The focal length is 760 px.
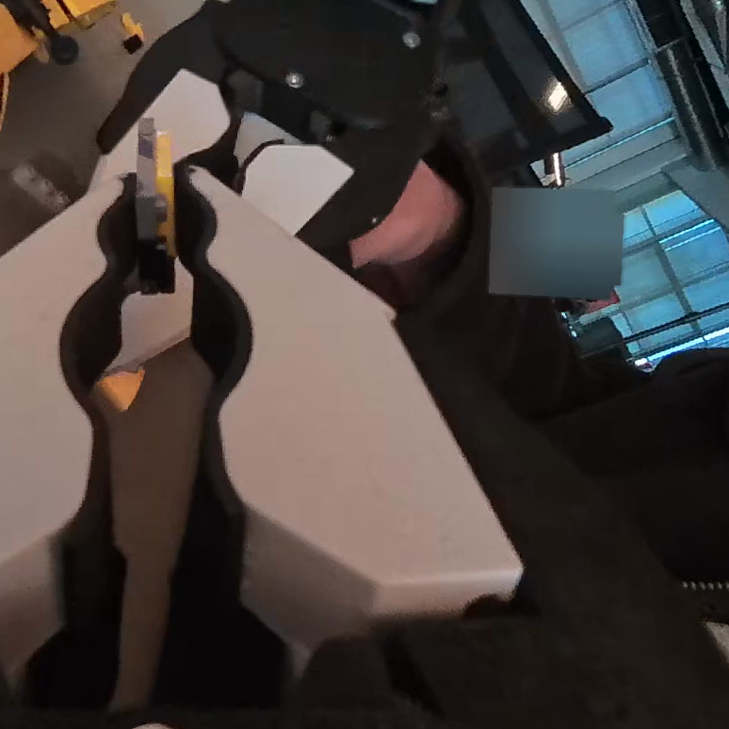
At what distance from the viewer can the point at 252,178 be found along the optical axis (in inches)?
8.47

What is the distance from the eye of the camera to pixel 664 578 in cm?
7.9

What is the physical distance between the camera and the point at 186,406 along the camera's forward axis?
26.7 centimetres

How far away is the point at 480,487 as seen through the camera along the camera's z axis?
82mm

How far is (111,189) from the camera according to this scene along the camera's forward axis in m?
0.113

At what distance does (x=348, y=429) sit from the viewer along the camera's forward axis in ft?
0.277

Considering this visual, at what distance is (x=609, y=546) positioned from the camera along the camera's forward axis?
80 mm

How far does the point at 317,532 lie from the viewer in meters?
0.074
